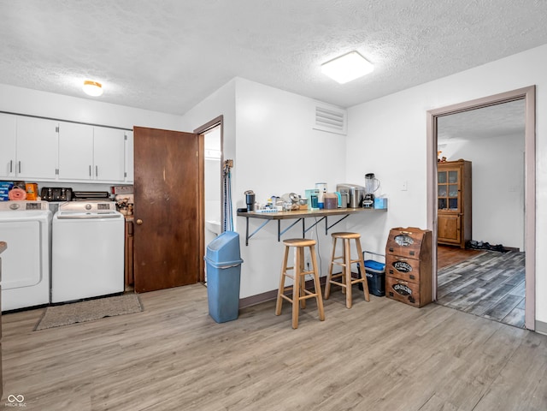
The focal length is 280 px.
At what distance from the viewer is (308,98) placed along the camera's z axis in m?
3.82

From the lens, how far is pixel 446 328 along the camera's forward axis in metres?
2.67

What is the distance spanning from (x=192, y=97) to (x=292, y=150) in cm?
154

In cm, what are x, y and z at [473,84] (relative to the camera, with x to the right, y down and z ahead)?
(211, -128, 299)

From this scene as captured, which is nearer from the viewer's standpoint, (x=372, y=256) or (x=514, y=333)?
(x=514, y=333)

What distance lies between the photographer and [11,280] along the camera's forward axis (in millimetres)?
2980

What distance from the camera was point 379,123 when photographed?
12.7 feet

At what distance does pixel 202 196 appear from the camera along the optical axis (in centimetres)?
418

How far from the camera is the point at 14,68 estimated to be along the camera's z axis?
117 inches

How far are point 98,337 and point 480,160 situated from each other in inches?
308

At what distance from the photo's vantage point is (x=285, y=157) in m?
3.60

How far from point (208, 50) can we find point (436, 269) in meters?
3.44

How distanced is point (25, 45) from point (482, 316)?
16.6 ft

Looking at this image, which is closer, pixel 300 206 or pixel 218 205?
pixel 300 206

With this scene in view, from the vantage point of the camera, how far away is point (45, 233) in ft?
10.4

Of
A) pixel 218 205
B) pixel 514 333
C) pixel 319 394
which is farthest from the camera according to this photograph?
pixel 218 205

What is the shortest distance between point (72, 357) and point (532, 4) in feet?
14.0

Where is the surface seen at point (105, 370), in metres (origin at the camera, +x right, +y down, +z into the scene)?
(-1.21, 1.19, 2.04)

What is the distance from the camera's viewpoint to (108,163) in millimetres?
4023

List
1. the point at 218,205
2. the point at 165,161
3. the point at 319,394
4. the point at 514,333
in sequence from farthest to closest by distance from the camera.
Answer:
1. the point at 218,205
2. the point at 165,161
3. the point at 514,333
4. the point at 319,394

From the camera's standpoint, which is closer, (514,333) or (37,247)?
(514,333)

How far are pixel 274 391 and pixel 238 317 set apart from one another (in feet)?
3.82

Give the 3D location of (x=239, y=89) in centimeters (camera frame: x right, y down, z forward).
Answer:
(-38, -130, 318)
